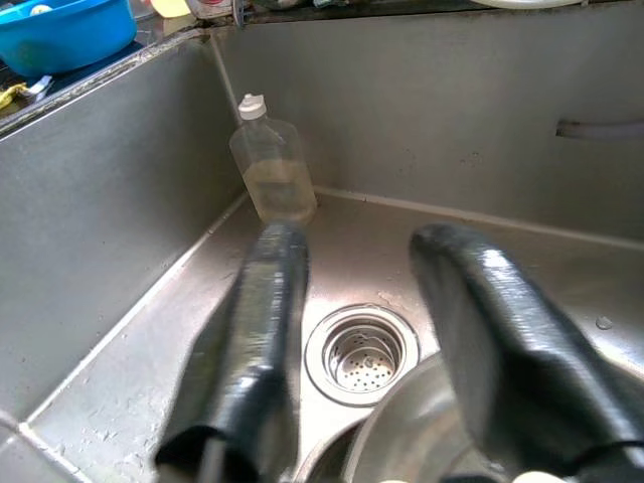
(1) Checking: how far is the drain at (361, 352) from my camera right now, in centimetres? Format: JSON
Solution: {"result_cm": 39.7}
(2) What is the depth value of the bottle at (270, 171), in centimetres? Format: JSON
Solution: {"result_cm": 48.1}
(3) Estimate depth: the surface at (251, 93). In centimetres, please. Format: JSON
Solution: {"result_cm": 50.6}
(4) how far away is the surface at (46, 357) from the camera in this shot
In centimetres, please. Format: JSON
Solution: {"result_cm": 39.7}
(5) Looking at this photo, is the surface at (312, 417) farther from the camera than the surface at (154, 231)? Format: JSON
Solution: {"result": false}
(6) Does the surface at (46, 119) fall at a range of less than 14 cm from the camera? Format: JSON
Solution: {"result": false}
